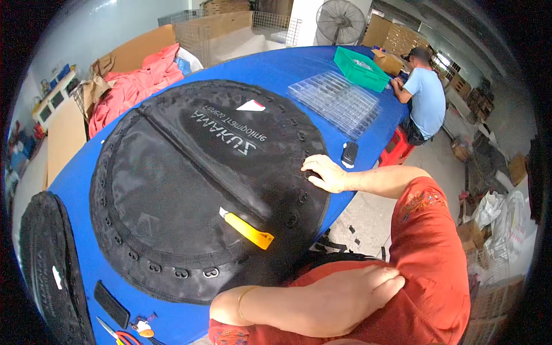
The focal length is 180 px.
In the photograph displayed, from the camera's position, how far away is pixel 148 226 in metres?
0.385

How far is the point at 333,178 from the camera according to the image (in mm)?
503

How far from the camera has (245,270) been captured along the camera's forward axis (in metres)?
0.387

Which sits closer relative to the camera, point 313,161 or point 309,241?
point 309,241

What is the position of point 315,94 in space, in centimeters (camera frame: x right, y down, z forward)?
(18.6, -37.7, 69.7)

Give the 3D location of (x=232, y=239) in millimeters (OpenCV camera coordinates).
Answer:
(-104, 149, 413)

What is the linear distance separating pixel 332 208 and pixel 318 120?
0.344m

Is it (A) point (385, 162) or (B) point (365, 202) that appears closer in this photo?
(B) point (365, 202)

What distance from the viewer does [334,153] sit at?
1.905ft

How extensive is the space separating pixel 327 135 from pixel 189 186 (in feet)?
1.607

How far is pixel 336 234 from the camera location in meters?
1.181

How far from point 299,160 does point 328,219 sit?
0.203m

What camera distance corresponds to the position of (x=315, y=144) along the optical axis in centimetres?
59.1

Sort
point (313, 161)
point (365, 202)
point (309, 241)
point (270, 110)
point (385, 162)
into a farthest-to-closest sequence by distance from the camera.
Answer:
point (385, 162) > point (365, 202) > point (270, 110) > point (313, 161) > point (309, 241)

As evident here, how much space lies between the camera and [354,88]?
2.512ft

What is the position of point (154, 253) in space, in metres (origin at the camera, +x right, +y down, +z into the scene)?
(-0.311, 0.191, 0.353)

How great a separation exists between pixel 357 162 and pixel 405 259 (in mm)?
466

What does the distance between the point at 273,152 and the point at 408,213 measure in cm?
42.2

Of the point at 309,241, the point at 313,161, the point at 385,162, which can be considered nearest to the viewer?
the point at 309,241

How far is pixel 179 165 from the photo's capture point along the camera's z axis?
1.577ft

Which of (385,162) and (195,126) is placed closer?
(195,126)

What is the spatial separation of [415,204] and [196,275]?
48.6cm

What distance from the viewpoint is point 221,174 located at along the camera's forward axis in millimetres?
486
